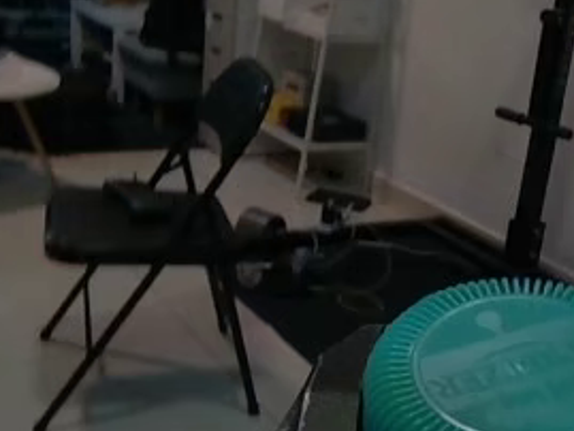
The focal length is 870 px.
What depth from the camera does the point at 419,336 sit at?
79mm

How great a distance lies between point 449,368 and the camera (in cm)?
7.4

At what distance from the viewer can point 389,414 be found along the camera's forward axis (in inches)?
2.82

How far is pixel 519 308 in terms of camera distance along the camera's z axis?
81 millimetres

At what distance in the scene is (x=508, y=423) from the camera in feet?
0.221

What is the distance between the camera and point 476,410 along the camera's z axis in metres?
0.069

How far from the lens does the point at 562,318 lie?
0.079m
